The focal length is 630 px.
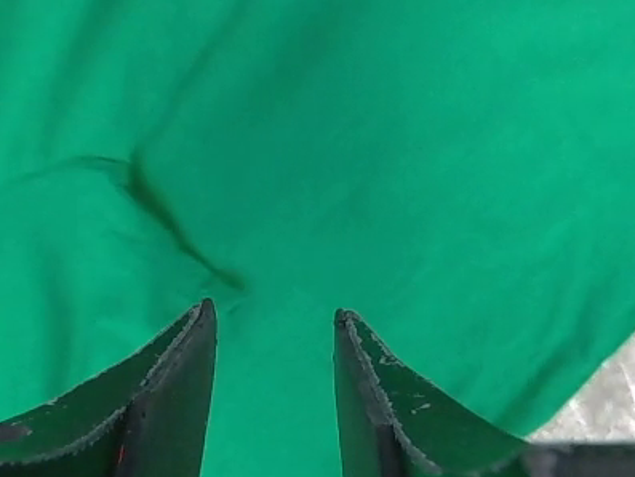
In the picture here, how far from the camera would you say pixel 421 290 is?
10.32 inches

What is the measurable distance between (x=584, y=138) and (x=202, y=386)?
20.8cm

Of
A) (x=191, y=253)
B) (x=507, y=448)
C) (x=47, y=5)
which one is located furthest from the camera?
(x=191, y=253)

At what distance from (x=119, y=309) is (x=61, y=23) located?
10.3 cm

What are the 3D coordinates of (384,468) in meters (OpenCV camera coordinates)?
(0.007, 0.025, 0.068)

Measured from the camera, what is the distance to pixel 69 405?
8.5 cm

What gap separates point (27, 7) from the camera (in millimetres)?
208

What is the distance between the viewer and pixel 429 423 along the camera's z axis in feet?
0.269

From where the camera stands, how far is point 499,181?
26.3 centimetres

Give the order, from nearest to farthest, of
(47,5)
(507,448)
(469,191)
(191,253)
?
(507,448) → (47,5) → (191,253) → (469,191)

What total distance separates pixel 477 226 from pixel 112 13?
163mm

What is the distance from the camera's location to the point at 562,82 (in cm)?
26.2

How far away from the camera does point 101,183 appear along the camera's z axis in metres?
0.224

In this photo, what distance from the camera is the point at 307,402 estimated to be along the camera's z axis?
0.845 feet

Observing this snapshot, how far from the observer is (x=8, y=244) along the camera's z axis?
0.720ft

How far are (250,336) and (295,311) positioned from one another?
2.0cm

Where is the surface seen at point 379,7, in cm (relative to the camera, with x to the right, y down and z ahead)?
(2.4, -8.8, 23.9)

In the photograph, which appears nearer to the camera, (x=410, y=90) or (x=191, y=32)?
(x=191, y=32)

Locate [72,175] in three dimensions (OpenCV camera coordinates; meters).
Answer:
(-0.088, -0.023, 0.221)

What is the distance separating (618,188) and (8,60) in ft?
0.814

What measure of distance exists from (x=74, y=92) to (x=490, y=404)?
0.697ft

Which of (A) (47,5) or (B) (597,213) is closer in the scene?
(A) (47,5)

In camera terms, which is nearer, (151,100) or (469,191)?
(151,100)
